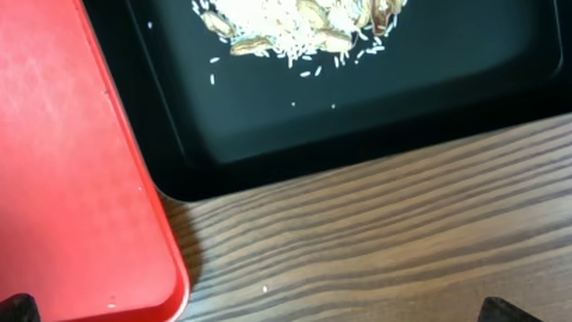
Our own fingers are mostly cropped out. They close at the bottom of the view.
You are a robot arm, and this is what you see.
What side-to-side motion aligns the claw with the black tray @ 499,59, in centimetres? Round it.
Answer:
I'd say 14 centimetres right.
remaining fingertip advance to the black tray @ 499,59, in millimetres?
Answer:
198 millimetres.
